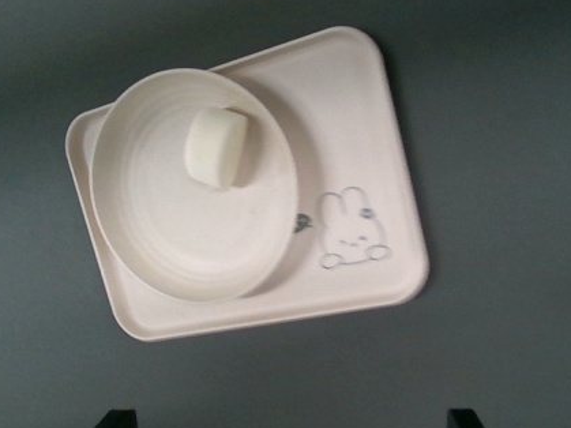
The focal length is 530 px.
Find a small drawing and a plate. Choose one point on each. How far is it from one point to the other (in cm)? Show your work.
Small drawing: at (350, 229), depth: about 42.6 cm
Plate: at (199, 243), depth: about 46.9 cm
Difference across the image: about 13.2 cm
Depth difference = 46.9 - 42.6 = 4.3 cm
Distance = sqrt(difference across the image^2 + depth difference^2) = sqrt(13.2^2 + 4.3^2) = 13.9 cm
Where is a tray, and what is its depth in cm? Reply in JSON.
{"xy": [357, 256], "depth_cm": 42.9}
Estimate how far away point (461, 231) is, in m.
0.40
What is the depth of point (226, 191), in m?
0.45
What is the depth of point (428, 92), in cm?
39.3
